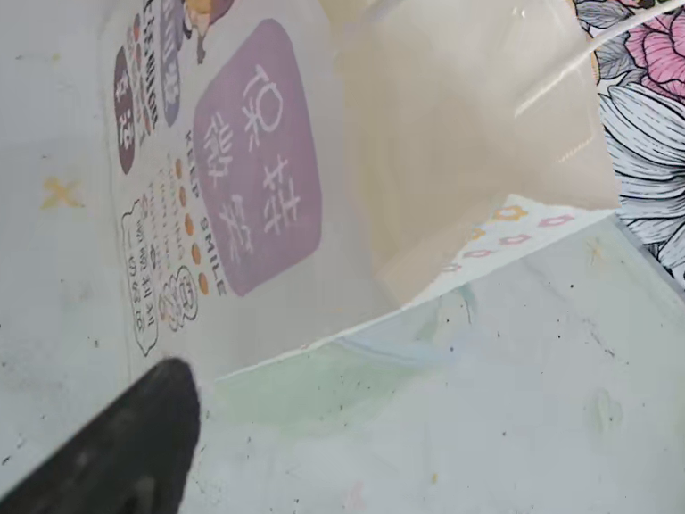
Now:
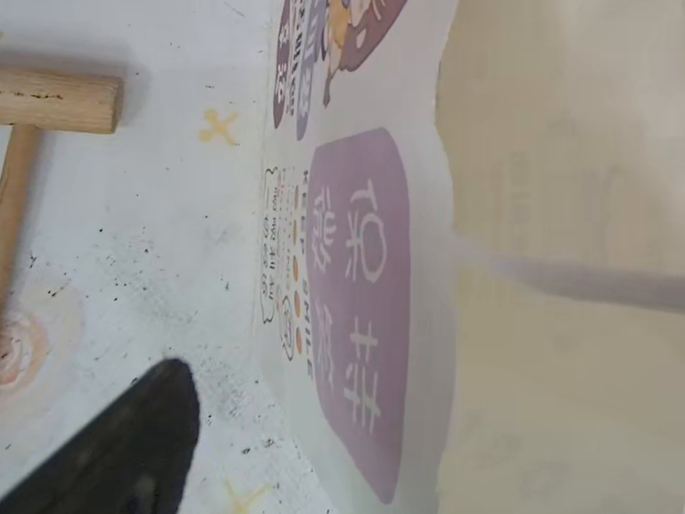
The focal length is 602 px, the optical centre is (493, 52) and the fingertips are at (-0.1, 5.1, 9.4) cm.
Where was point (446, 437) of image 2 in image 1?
[356, 159]
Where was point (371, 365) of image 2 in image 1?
[286, 179]
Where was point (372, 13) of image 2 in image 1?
out of view
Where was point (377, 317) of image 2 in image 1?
[283, 147]
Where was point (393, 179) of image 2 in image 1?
[280, 48]
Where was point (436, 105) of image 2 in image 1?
out of view
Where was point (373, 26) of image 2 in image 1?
out of view
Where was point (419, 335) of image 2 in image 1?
[319, 127]
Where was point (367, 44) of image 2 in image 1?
out of view
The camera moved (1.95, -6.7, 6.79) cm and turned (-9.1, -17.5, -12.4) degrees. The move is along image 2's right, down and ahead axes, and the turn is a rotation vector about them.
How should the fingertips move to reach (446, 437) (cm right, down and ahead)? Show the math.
Match in image 1: (356, 159)
Lens distortion: small
With the camera's turn undone = (356, 159) rotated by (9.1, 17.5, 12.4) degrees = (533, 50)
Shift in y = 50 − 437 = -387 px
Pixels from centre = 50 − 52 = -2 px
Depth = (focal length × move down − pixels from centre × move ahead) / shift = (602 × (-6.7) − (-2) × 6.79) / (-387) = (-4033.4 − (-13.58)) / (-387) = -4019.82 / (-387) = 10.4 cm
Right of the camera ≈ -0.8 cm
Down from the camera ≈ 6.2 cm
From the fingertips = (right, down, depth) − fingertips = (-0.8, 6.2, 10.4) − (-0.1, 5.1, 9.4) = (-0.7, 1.1, 1.0) cm
If I closed now, would that point be between the fingertips? maybe
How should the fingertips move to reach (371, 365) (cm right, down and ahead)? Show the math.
Match in image 1: (286, 179)
Lens distortion: small
With the camera's turn undone = (286, 179) rotated by (9.1, 17.5, 12.4) degrees = (468, 53)
Shift in y = 53 − 365 = -312 px
Pixels from centre = 53 − 52 = 1 px
Depth = (focal length × move down − pixels from centre × move ahead) / shift = (602 × (-6.7) − 1 × 6.79) / (-312) = (-4033.4 − 6.79) / (-312) = -4040.19 / (-312) = 12.9 cm
Right of the camera ≈ -2.6 cm
Down from the camera ≈ 6.3 cm
From the fingertips = (right, down, depth) − fingertips = (-2.6, 6.3, 12.9) − (-0.1, 5.1, 9.4) = (-2.5, 1.2, 3.5) cm
If I closed now, would that point be between the fingertips? no
